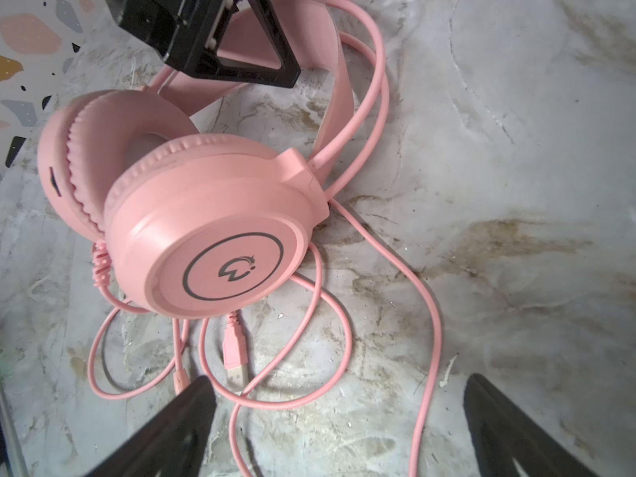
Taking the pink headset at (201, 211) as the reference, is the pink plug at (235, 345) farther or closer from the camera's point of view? farther
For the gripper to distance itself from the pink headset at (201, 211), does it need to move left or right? right
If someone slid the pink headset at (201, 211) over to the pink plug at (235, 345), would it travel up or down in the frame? down
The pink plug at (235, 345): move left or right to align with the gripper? right
